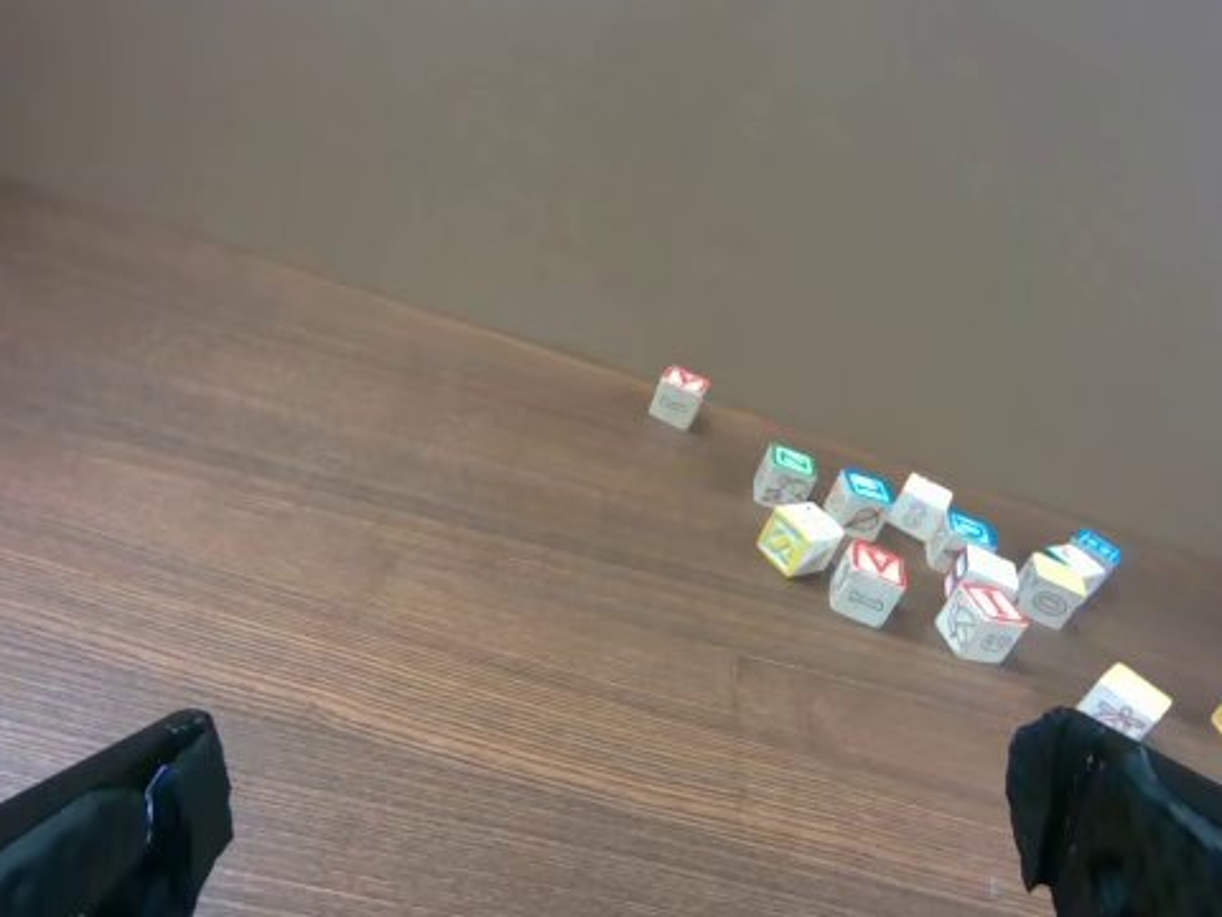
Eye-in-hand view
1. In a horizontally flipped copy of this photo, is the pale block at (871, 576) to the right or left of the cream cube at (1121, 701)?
right
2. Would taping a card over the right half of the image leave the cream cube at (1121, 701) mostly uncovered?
no
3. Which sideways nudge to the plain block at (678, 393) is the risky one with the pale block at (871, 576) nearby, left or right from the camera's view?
right
